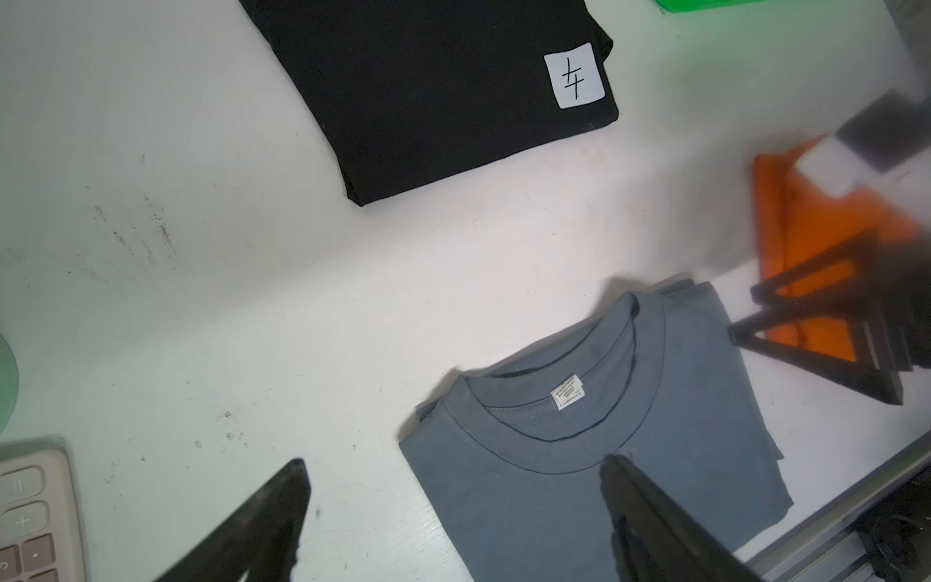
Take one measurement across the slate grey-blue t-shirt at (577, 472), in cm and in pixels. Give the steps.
Actual size ≈ 29.0 cm
Opposite edges: (449, 536), (750, 387)
Size in the image = √((750 − 449)² + (536 − 387)²) = 336 px
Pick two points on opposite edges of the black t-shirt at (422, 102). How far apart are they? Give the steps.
Actual size ≈ 27.4 cm
Opposite edges: (306, 102), (614, 102)
Size in the image = 614 − 306 = 308 px
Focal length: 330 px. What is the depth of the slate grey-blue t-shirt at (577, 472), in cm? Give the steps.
Depth = focal length × actual size / size in the image = 330 × 29.0 / 336 = 28.5 cm
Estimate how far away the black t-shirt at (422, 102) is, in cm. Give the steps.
Depth = focal length × actual size / size in the image = 330 × 27.4 / 308 = 29.4 cm
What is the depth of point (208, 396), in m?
0.250
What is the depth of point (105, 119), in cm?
25.7
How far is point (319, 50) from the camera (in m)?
0.273
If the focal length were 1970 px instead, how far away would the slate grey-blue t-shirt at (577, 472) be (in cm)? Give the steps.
Depth = focal length × actual size / size in the image = 1970 × 29.0 / 336 = 170.0 cm
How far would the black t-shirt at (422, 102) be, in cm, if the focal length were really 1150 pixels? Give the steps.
Depth = focal length × actual size / size in the image = 1150 × 27.4 / 308 = 102.3 cm
